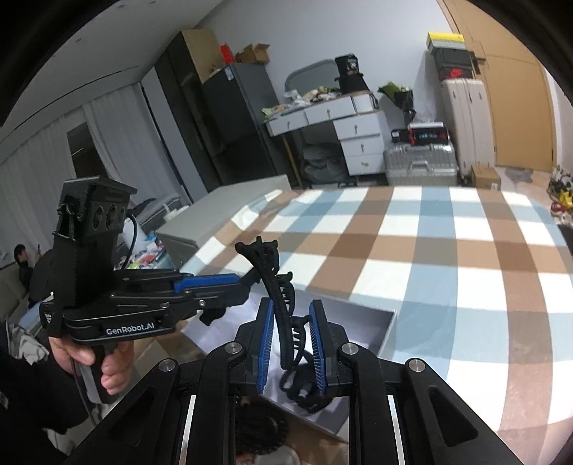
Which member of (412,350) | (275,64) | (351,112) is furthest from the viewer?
(275,64)

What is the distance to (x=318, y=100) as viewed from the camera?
4.741 ft

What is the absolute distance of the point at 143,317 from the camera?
106 millimetres

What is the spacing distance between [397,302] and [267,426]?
184mm

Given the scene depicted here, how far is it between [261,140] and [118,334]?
2.027 meters

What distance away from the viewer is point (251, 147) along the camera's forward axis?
6.356ft

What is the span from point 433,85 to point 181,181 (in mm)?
3378

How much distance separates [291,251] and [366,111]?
4.750ft

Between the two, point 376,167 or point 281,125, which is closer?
point 376,167

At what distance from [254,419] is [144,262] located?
0.982 meters

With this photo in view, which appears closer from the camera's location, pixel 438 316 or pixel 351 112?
pixel 438 316

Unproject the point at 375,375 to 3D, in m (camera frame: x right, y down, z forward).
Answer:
(0.028, 0.042, 0.061)

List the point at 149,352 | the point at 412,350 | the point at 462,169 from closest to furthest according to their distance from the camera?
1. the point at 412,350
2. the point at 149,352
3. the point at 462,169

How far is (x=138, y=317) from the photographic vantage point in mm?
104

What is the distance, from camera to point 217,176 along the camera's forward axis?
257.6 centimetres

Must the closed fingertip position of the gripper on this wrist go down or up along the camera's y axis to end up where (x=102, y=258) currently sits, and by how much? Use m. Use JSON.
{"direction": "up", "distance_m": 0.029}

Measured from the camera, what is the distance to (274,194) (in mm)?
610

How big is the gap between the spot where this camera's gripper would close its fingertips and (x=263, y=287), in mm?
111

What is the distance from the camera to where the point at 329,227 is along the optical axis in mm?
403

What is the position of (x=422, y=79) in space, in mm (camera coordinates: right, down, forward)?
(1054, -1376, 1158)

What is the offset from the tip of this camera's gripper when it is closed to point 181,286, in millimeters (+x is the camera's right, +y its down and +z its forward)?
(-95, -4, 40)

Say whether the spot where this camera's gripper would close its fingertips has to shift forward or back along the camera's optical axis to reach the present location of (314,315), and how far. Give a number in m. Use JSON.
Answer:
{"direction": "back", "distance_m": 0.026}

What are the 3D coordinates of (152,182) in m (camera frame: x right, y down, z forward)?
(-2.114, -0.993, 2.739)

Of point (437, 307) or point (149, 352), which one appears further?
point (149, 352)

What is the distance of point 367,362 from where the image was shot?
0.223ft

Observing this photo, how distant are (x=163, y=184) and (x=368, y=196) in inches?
132.11

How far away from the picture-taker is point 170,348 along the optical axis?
0.879 feet
